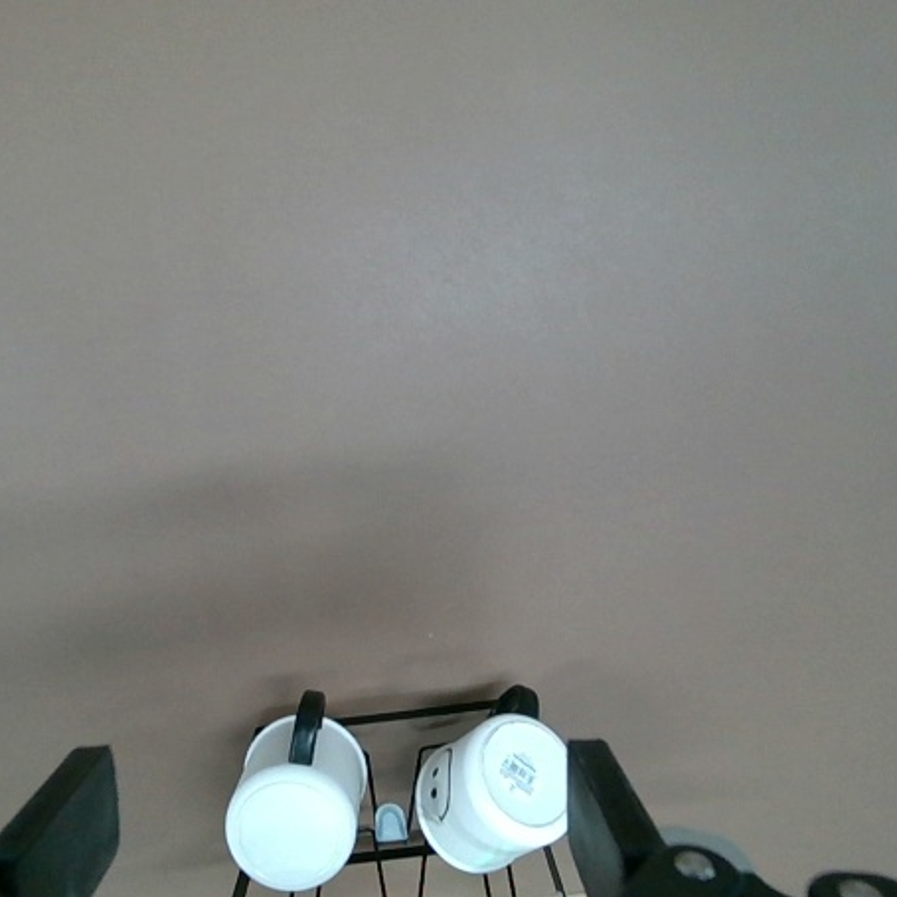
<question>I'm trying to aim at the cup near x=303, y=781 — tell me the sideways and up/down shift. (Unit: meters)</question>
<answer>left: 0.046 m and down: 0.176 m</answer>
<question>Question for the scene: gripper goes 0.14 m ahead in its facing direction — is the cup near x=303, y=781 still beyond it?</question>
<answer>yes</answer>
